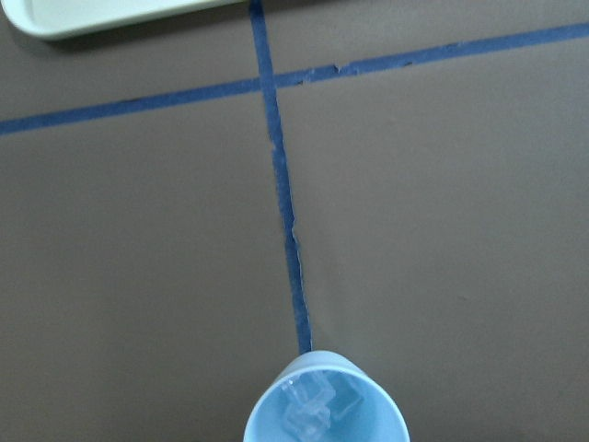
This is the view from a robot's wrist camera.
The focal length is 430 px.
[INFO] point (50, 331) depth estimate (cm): 29.0
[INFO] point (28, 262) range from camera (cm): 29.4
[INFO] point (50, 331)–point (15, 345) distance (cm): 2.6
